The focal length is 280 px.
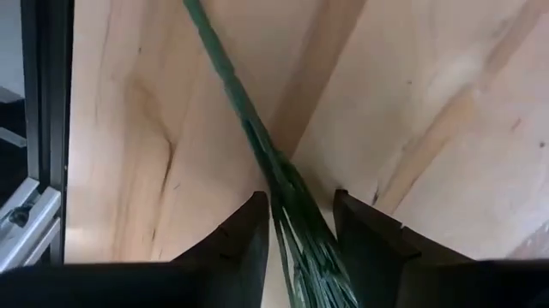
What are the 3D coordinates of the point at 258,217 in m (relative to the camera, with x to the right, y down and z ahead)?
(-0.006, 0.018, 0.081)

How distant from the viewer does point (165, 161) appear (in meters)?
0.099

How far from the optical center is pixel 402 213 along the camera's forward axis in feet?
0.294

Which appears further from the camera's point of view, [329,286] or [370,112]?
[329,286]

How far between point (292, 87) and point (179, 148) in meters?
0.046

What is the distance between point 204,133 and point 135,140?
0.027 metres

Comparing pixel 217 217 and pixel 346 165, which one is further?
pixel 217 217

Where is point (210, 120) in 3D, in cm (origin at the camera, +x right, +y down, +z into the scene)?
(-2.3, -1.1, 8.9)

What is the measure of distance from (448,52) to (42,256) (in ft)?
0.658

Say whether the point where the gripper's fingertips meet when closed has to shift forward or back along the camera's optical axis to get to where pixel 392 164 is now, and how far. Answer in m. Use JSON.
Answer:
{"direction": "back", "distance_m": 0.026}

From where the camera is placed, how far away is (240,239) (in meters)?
0.067

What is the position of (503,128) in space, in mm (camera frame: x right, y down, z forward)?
(60, -7, 75)

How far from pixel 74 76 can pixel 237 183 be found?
64 mm

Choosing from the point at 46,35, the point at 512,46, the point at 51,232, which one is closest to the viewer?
the point at 512,46

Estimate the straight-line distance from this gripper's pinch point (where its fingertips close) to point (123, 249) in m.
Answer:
0.089

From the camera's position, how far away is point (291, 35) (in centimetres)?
7.2

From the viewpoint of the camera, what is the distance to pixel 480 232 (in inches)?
3.50

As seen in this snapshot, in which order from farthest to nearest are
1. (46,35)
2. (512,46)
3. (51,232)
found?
(51,232), (46,35), (512,46)

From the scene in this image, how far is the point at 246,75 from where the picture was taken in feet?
0.261

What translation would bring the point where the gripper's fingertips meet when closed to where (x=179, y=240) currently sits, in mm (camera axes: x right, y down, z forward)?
(-52, 17, 6)

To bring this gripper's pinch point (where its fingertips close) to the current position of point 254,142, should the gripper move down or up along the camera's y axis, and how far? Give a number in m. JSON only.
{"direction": "up", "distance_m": 0.022}

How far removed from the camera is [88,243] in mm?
131

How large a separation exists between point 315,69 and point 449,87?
36 mm

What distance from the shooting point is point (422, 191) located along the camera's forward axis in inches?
3.39

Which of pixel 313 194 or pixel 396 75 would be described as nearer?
pixel 396 75

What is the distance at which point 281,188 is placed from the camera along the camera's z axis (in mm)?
93

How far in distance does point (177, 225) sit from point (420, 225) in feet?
0.297
